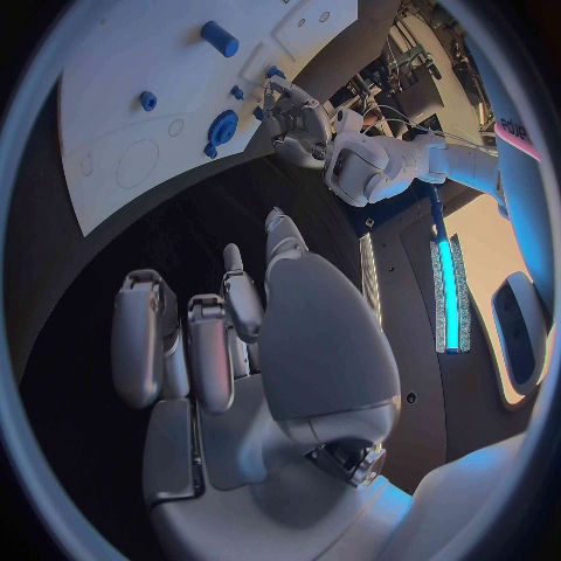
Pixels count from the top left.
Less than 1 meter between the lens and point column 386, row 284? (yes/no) no
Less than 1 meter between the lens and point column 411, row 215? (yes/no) no
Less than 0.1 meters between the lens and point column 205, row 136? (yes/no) no
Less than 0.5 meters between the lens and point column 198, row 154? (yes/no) yes
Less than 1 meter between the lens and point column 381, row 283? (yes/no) no
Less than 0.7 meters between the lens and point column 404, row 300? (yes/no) no
